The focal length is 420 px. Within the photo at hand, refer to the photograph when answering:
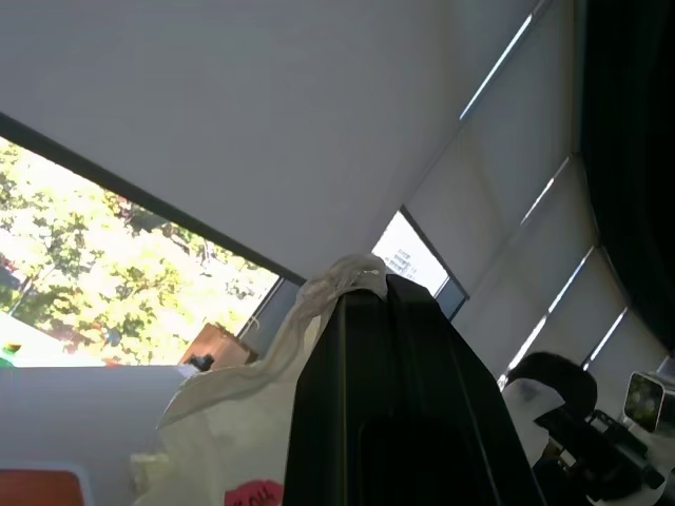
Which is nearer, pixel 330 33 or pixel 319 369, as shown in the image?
pixel 319 369

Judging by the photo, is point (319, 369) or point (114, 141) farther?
point (114, 141)

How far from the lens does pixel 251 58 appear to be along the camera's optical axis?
2.772 ft

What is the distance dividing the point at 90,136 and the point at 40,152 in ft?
0.27

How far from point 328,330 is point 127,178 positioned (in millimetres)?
855

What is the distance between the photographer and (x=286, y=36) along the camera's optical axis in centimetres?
86.5

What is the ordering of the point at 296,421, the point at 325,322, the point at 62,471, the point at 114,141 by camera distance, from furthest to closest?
the point at 114,141 > the point at 62,471 > the point at 325,322 > the point at 296,421

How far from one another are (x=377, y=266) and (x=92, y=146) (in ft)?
2.63

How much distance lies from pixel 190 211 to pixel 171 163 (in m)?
0.12

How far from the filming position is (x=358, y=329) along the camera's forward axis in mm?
73

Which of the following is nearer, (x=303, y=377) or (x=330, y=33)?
(x=303, y=377)

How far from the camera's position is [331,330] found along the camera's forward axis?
0.07 m

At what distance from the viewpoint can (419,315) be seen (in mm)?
75

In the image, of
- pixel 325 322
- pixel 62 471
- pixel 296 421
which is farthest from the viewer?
pixel 62 471

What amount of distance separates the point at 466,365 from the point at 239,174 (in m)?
0.95

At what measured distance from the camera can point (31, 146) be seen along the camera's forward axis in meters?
0.69

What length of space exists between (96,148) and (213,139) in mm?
224

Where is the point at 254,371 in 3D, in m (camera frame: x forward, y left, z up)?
(0.112, 0.022, -0.032)

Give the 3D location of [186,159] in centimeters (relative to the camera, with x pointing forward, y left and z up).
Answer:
(86.6, 31.2, 19.1)

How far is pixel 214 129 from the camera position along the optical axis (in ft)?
2.85

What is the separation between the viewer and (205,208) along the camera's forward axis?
3.138ft

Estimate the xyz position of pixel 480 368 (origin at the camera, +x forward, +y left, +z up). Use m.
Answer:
(0.067, -0.023, -0.019)

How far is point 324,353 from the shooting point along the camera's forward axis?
72mm
